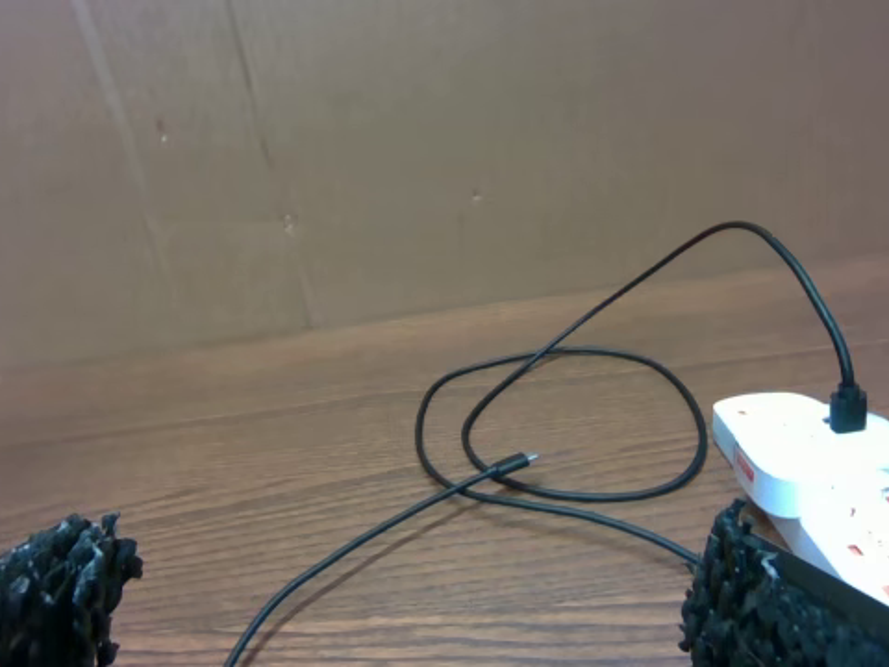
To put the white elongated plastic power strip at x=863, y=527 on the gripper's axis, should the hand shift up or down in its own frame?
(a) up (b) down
b
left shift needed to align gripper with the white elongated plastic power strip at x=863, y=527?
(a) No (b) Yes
a
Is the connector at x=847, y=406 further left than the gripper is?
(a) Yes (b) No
b
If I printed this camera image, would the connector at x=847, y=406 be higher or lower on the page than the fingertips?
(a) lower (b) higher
b
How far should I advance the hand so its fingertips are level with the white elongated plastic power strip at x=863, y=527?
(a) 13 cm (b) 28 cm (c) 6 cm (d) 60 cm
a
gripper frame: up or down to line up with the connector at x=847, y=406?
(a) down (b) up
a
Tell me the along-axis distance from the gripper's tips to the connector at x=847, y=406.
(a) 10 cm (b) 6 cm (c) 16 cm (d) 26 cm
c
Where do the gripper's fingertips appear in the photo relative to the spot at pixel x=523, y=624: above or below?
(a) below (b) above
b
